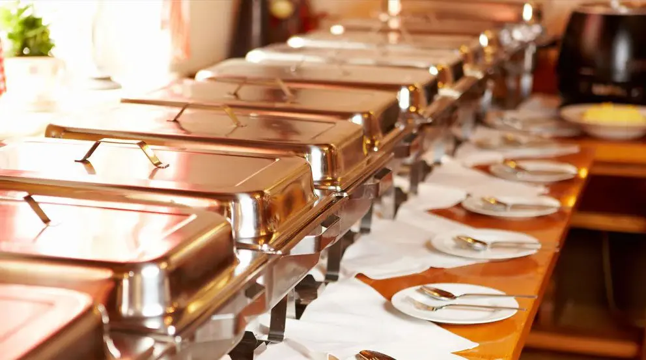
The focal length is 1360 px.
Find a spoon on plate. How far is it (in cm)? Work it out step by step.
Position in the image: (452, 296)
Opposite edges: (419, 290), (535, 297)
Size in pixels = sqrt((535 - 419)^2 + (297 - 290)^2) = 116 px
True size: about 17.5 cm
Depth = focal length * true size / size in pixels = 1360 * 17.5 / 116 = 205.2 cm
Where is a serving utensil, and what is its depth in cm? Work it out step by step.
Position in the image: (460, 306)
Opposite edges: (408, 299), (525, 308)
Size in pixels = sqrt((525 - 408)^2 + (308 - 299)^2) = 117 px
True size: about 17.6 cm
Depth = focal length * true size / size in pixels = 1360 * 17.6 / 117 = 204.6 cm
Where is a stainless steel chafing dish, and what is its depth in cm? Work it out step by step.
Position in the image: (254, 137)
Opposite edges: (51, 124), (389, 171)
Size in pixels = sqrt((389 - 51)^2 + (171 - 124)^2) = 341 px
True size: about 52.3 cm
Depth = focal length * true size / size in pixels = 1360 * 52.3 / 341 = 208.6 cm
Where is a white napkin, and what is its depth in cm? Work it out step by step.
Position in the image: (365, 327)
Opposite edges: (263, 316), (476, 343)
Size in pixels = sqrt((476 - 263)^2 + (343 - 316)^2) = 215 px
True size: about 31.3 cm
Depth = focal length * true size / size in pixels = 1360 * 31.3 / 215 = 198.0 cm
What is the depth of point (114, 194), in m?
1.741
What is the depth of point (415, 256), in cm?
230.4
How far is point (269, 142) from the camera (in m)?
2.025
